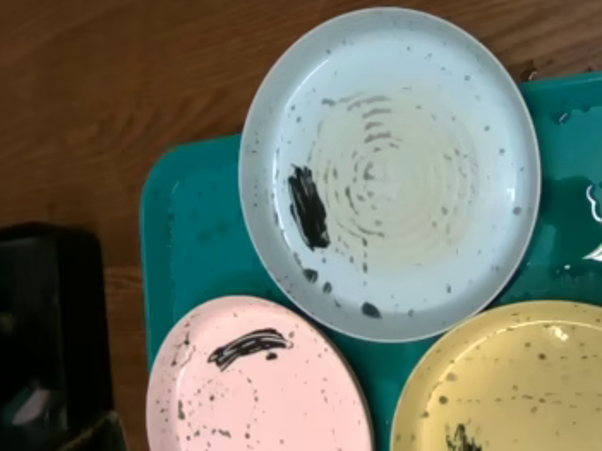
The actual distance between the yellow-green plate at (568,431) and the white plate at (405,191) is close to 0.16 m.
Measured from the camera, the white plate at (405,191) is 0.32 m away.
By my estimate, the surface at (7,199) is 0.57 m from the camera.
From the viewpoint of this photo, the yellow-green plate at (568,431) is 0.27 m away.
